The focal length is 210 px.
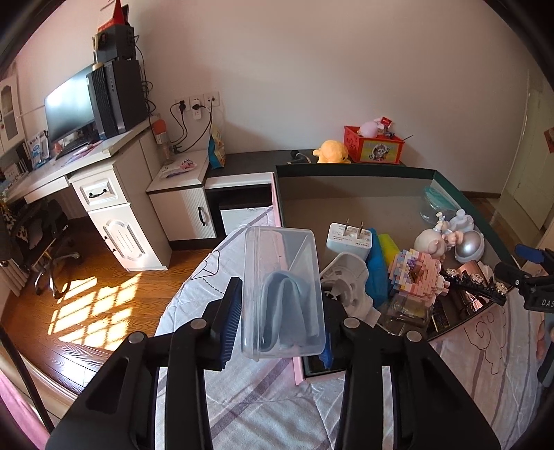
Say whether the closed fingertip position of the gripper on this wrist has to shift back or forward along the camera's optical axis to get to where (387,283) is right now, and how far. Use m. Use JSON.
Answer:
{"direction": "forward", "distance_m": 0.025}

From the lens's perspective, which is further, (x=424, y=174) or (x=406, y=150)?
(x=406, y=150)

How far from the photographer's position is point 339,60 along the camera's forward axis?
867mm

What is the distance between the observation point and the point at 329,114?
1.090 m

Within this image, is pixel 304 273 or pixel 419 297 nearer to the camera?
pixel 304 273

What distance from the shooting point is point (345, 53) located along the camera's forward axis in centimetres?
83.6

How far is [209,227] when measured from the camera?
107.8 centimetres

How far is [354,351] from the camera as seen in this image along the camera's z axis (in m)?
0.061

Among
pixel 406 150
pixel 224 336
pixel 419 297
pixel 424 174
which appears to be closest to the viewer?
pixel 224 336

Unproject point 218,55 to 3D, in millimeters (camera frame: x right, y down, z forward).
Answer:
(-282, -895, 809)

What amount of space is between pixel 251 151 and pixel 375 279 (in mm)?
1183

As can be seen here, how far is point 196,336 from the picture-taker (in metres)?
0.067

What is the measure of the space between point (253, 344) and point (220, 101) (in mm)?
1204

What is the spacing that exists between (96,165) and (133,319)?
2.427 ft

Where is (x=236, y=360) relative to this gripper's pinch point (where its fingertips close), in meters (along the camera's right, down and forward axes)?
(-0.028, 0.069, 0.011)

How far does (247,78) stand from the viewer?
918 millimetres

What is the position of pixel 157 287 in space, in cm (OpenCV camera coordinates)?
(-60.9, 31.5, 98.3)

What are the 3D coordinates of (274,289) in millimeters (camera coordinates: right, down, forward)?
(1, 26, 87)

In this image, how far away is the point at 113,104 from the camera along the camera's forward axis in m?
0.616

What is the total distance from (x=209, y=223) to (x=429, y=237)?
3.294 feet

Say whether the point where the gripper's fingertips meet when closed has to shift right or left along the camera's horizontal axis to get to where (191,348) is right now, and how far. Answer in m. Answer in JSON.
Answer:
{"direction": "left", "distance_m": 0.028}

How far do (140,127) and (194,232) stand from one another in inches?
24.68

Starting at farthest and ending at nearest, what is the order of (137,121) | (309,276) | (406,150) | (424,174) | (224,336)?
(406,150), (137,121), (424,174), (309,276), (224,336)

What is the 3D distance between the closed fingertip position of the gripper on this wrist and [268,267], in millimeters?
43

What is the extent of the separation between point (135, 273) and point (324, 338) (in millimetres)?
1279

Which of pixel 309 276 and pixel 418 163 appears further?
pixel 418 163

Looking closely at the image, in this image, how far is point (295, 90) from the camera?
98.8 cm
